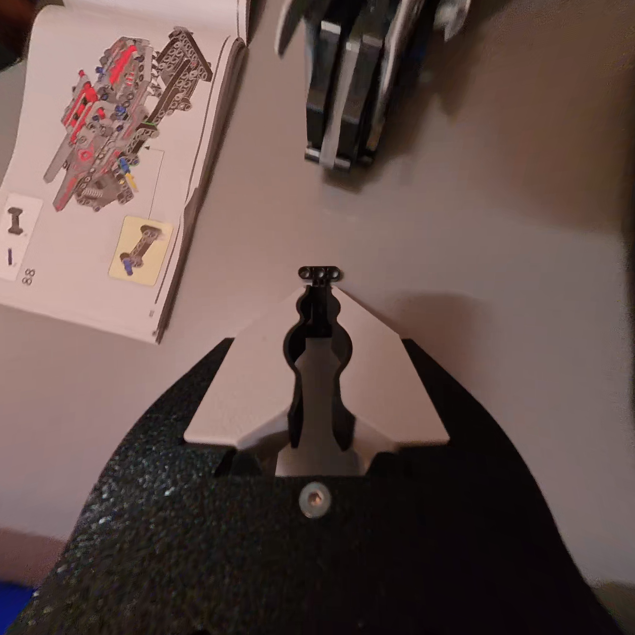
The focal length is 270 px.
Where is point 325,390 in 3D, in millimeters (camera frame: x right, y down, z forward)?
(4, 41, 150)

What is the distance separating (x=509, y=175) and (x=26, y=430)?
31.8 cm

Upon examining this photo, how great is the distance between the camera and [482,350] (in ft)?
0.484

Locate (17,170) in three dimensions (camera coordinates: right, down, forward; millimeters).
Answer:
(-189, -92, 168)

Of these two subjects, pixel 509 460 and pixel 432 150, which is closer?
pixel 509 460

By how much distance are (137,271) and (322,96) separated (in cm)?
13.5

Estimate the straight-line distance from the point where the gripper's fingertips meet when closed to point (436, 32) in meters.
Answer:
0.181

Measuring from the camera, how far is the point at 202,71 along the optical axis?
15.8 centimetres

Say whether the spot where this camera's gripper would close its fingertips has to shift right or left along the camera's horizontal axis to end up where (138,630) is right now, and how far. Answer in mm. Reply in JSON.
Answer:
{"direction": "left", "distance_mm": 25}

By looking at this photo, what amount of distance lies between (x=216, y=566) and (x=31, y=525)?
0.642 feet

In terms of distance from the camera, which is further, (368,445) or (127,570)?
(368,445)

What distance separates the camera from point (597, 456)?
139 millimetres

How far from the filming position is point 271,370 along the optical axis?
0.274 feet

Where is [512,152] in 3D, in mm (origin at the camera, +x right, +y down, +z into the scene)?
(115, -98, 158)

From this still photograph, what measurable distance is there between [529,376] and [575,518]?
0.074 metres

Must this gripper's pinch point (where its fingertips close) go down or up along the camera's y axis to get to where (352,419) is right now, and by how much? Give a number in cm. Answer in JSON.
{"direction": "down", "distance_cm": 4.1}

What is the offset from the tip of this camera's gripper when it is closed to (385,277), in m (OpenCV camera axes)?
(0.039, -0.008, 0.002)

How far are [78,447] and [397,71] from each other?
9.93 inches

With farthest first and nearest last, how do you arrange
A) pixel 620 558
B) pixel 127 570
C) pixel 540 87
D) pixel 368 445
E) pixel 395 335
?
pixel 540 87 → pixel 620 558 → pixel 395 335 → pixel 368 445 → pixel 127 570

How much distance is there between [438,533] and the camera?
4.6 centimetres

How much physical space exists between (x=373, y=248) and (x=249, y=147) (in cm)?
10.0

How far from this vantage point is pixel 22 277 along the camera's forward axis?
161 millimetres

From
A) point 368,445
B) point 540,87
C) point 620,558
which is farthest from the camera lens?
point 540,87

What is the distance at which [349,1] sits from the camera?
10.0cm

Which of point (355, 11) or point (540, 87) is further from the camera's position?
point (540, 87)

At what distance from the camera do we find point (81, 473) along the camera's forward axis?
151 mm

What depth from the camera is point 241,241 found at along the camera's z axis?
161 millimetres
